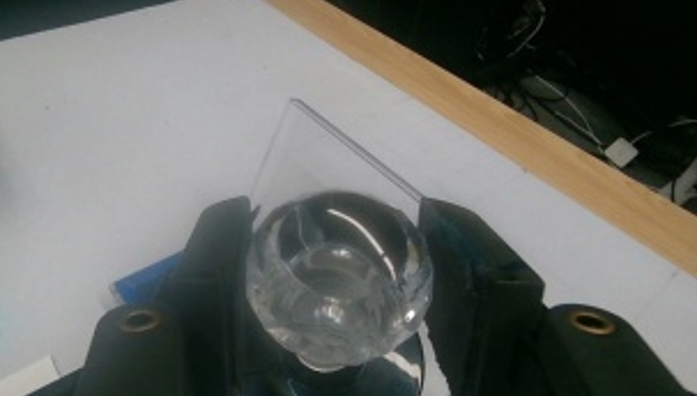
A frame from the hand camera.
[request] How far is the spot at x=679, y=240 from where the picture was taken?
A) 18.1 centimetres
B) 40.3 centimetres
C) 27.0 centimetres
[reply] B) 40.3 centimetres
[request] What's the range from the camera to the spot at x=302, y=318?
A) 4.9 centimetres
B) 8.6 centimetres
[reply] B) 8.6 centimetres
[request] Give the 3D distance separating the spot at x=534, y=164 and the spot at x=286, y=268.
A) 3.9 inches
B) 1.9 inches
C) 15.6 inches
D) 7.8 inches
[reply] C) 15.6 inches
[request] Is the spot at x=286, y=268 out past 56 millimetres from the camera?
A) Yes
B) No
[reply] A) Yes
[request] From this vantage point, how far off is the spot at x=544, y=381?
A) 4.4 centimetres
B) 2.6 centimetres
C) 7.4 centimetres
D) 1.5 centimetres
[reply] C) 7.4 centimetres
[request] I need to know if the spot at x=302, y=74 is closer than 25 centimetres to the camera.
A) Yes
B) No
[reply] B) No
